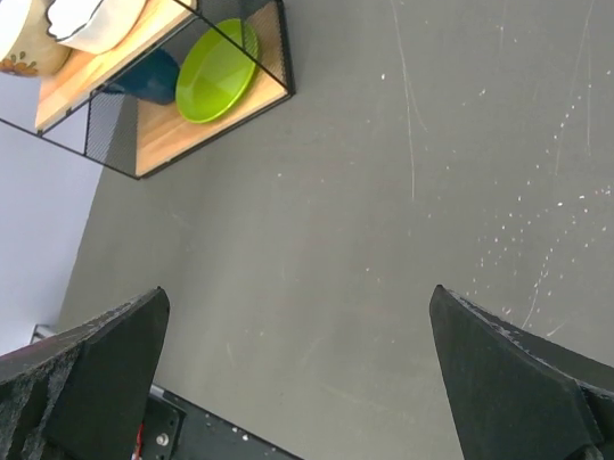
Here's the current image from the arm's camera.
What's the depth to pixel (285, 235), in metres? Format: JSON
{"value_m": 0.505}

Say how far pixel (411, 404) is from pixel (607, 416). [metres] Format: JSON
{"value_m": 0.343}

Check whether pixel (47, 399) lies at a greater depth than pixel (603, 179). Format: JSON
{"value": false}

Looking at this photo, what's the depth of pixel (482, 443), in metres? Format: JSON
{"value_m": 0.107}

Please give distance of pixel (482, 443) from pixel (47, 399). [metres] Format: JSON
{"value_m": 0.096}

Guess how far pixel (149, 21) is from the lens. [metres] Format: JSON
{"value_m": 0.460}

